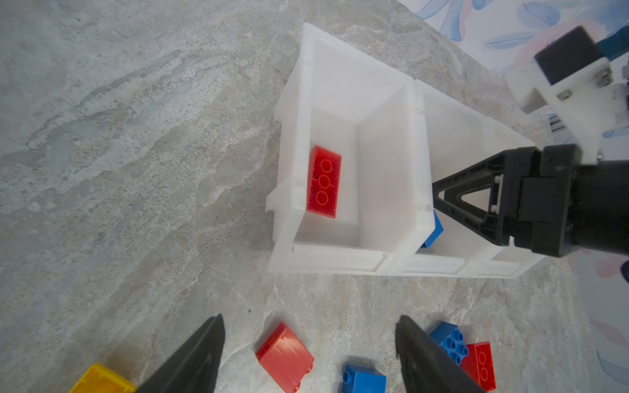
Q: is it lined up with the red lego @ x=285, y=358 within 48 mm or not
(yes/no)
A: No
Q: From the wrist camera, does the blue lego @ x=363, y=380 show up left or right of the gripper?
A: I'm going with right.
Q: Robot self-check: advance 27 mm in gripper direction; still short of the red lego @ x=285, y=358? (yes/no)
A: Yes
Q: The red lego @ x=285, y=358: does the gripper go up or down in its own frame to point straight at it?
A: You'd move down.
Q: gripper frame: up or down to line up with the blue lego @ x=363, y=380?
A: You'd move down.
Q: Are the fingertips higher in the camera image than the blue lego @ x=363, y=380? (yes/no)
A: Yes.
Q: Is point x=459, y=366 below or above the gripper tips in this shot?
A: In the shot, point x=459, y=366 is below the gripper tips.
